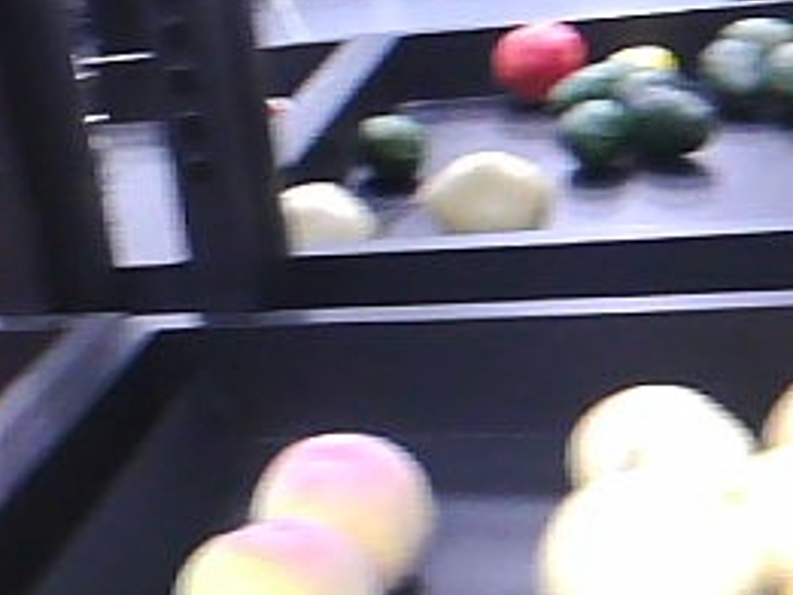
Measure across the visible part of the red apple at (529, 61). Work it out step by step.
True span ≈ 8.6 cm
Edge pixels: (501, 86), (570, 26)
Apparent span = √((570 - 501)² + (86 - 26)²) = 91 px
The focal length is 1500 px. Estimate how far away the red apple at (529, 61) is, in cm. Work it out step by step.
Depth = focal length · true span / apparent span = 1500 · 8.6 / 91 = 141.8 cm
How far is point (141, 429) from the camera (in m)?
0.820
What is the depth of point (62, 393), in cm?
78.2
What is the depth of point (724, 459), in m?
0.662
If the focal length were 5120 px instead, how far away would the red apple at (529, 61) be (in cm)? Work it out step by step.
Depth = focal length · true span / apparent span = 5120 · 8.6 / 91 = 483.9 cm
